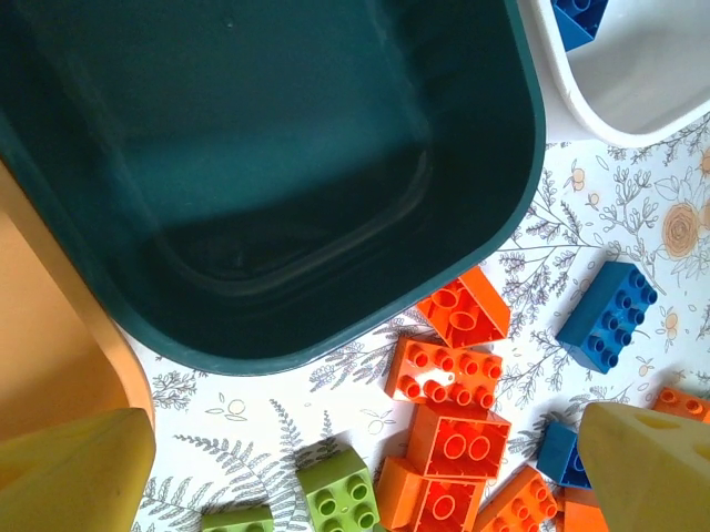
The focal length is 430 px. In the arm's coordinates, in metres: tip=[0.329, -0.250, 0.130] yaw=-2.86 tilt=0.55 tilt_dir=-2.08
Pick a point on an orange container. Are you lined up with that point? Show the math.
Orange container: at (44, 334)
Spot straight below the gripper: (307, 366)
Error right in the picture ≈ -0.084 m
Error up in the picture ≈ 0.007 m
Picture right, in the arm's axes = (cos(yaw), sin(yaw)) = (cos(-2.86), sin(-2.86)) = (-0.961, -0.278)
Picture up, in the arm's axes = (-sin(yaw), cos(yaw)) = (0.278, -0.961)
Move = error right × picture right + error up × picture up = -0.084 × (-0.961, -0.278) + 0.007 × (0.278, -0.961) = (0.083, 0.017) m
Goal = tip + move = (0.329, -0.250) + (0.083, 0.017) = (0.412, -0.233) m
Length of the move = √(0.083² + 0.017²) = 0.085 m
Lined up (within 0.02 m)? 0.085 ≥ 0.02, so no
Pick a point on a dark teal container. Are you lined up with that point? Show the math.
Dark teal container: at (279, 166)
Spot straight below the gripper: (307, 366)
Error right in the picture ≈ 0.007 m (measured in the arm's xy plane; from this camera angle, the point appears left of the landing spot)
Error up in the picture ≈ 0.072 m
Picture right, in the arm's axes = (cos(yaw), sin(yaw)) = (cos(-2.86), sin(-2.86)) = (-0.961, -0.278)
Picture up, in the arm's axes = (-sin(yaw), cos(yaw)) = (0.278, -0.961)
Move = error right × picture right + error up × picture up = 0.007 × (-0.961, -0.278) + 0.072 × (0.278, -0.961) = (0.013, -0.071) m
Goal = tip + move = (0.329, -0.250) + (0.013, -0.071) = (0.342, -0.321) m
Length of the move = √(0.013² + (-0.071)²) = 0.072 m
Lined up (within 0.02 m)? 0.072 ≥ 0.02, so no
